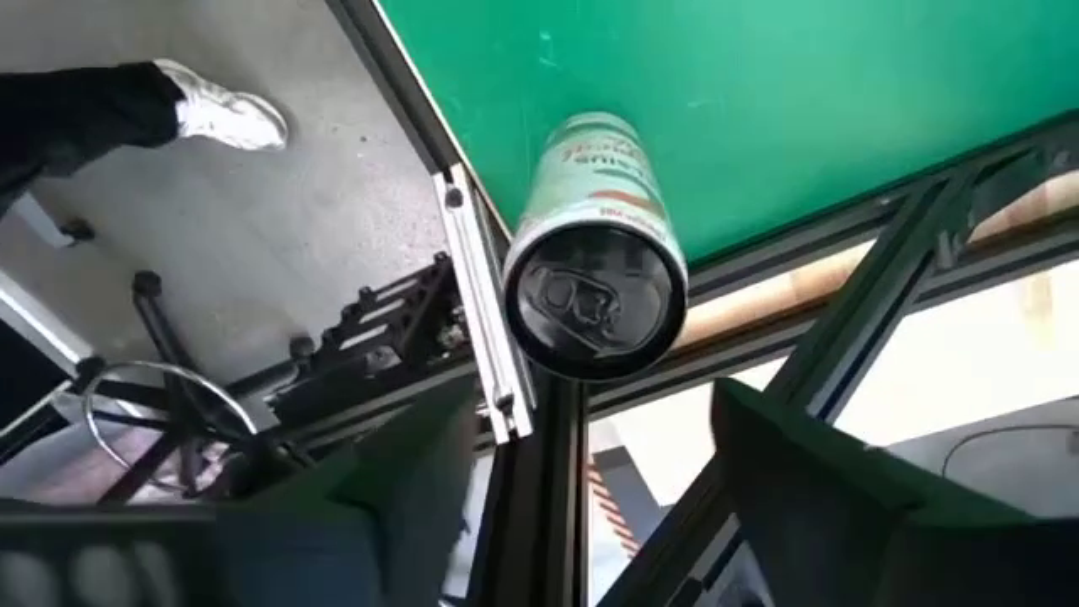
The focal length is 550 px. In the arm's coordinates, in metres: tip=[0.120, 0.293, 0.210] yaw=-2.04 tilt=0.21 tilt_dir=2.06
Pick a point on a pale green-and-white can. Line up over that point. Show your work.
Pale green-and-white can: pixel (594, 287)
Going straight down, the gripper lands at: (604, 300)
Offset right in the image ~ -0.003 m
Offset up in the image ~ 0.003 m
Image right, in the arm's axes = (cos(yaw), sin(yaw)) = (cos(-2.04), sin(-2.04)) = (-0.452, -0.892)
Image up, in the arm's axes = (-sin(yaw), cos(yaw)) = (0.892, -0.452)
Move = offset right * image right + offset up * image up = -0.003 * (-0.452, -0.892) + 0.003 * (0.892, -0.452) = (0.004, 0.001) m
Goal = tip + move = (0.120, 0.293) + (0.004, 0.001) = (0.124, 0.294) m
Distance to move = sqrt(0.004**2 + 0.001**2) = 0.004 m
Lined up already (within 0.02 m)? 0.004 < 0.02, so yes
